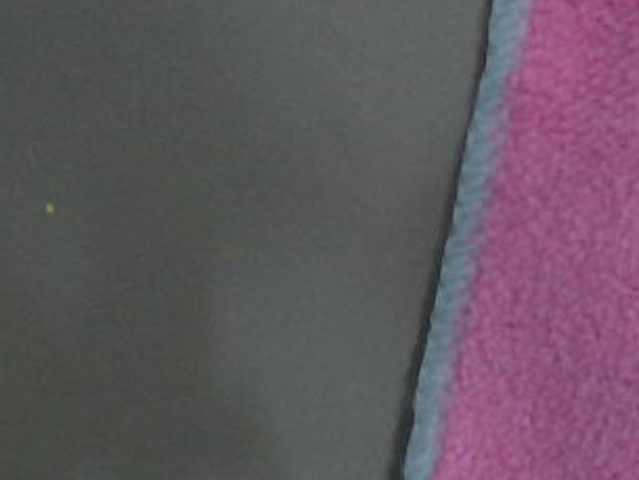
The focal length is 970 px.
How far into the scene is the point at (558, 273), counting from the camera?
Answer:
Roughly 15.3 centimetres
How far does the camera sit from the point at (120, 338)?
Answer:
Roughly 15.2 centimetres
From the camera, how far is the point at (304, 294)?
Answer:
Roughly 15.3 centimetres
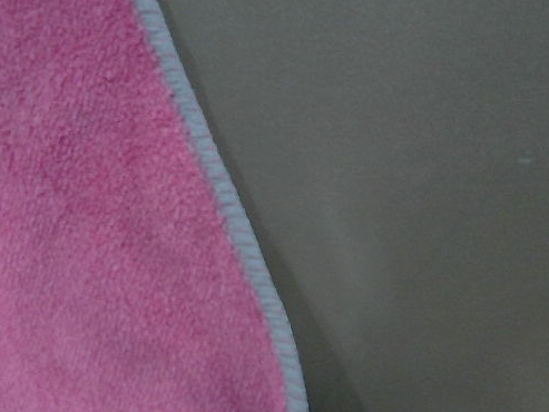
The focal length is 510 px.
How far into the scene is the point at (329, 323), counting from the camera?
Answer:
Roughly 15.0 centimetres
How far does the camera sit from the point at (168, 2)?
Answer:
Roughly 14.3 centimetres
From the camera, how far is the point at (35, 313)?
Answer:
Roughly 16.2 centimetres
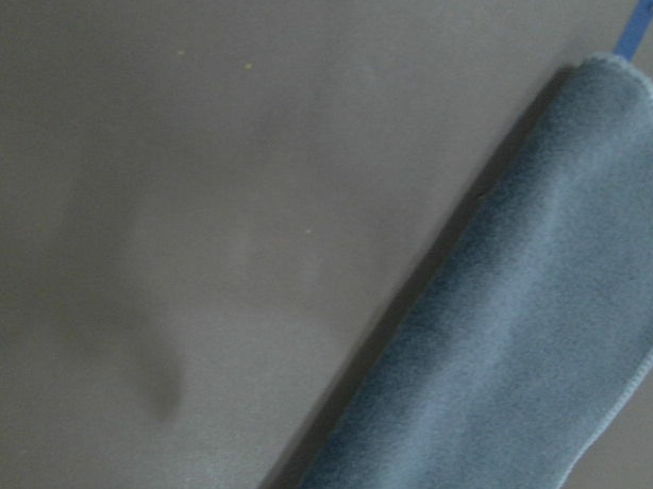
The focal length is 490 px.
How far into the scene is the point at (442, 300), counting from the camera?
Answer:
Roughly 18.6 centimetres
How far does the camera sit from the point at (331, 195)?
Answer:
Roughly 17.0 centimetres
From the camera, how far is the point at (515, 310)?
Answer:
Roughly 19.4 centimetres
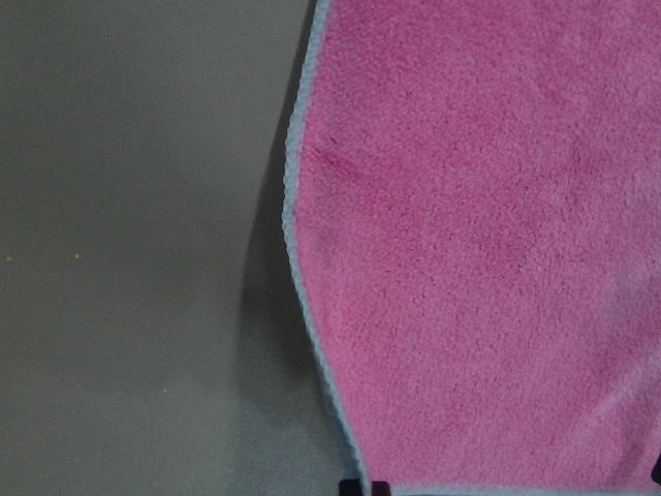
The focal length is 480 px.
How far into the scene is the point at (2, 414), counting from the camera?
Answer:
Roughly 16.1 centimetres
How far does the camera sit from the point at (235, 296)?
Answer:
Roughly 17.6 centimetres
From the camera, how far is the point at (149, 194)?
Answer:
Roughly 16.3 centimetres
